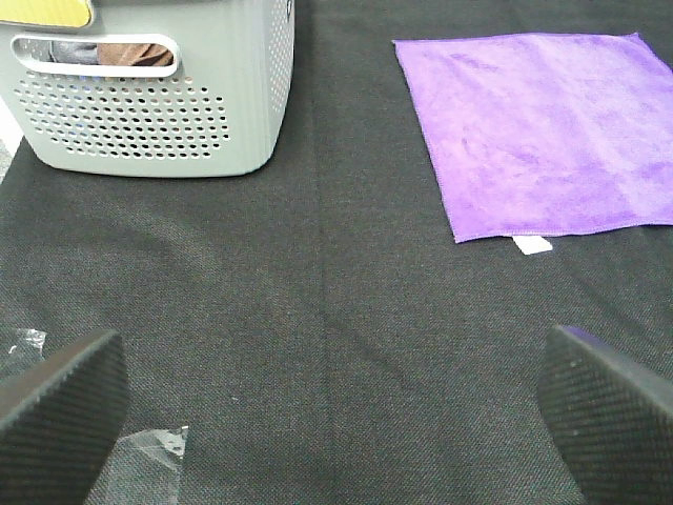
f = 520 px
- Estimate depth: point (x=444, y=121). Give it in m.
- It's 0.574 m away.
- Distance of point (x=451, y=178) from the lens? Give it in m.
- Approximately 0.518 m.
- What's the range from the camera to point (x=210, y=226)? Give it in m.
- The depth is 0.472 m.
- If you stretched a string from point (x=210, y=226) straight to point (x=472, y=276), how long would it be? Give it in m.
- Approximately 0.236 m.
- I need to know which of point (x=379, y=224) and point (x=179, y=71) is farther from the camera.
- The more distant is point (x=379, y=224).
- What is the distance between the camera and point (x=375, y=432)? Give it in m.
- About 0.357 m.
- For this image, determine the depth of point (x=472, y=276). Give it in m.
- The depth is 0.443 m.
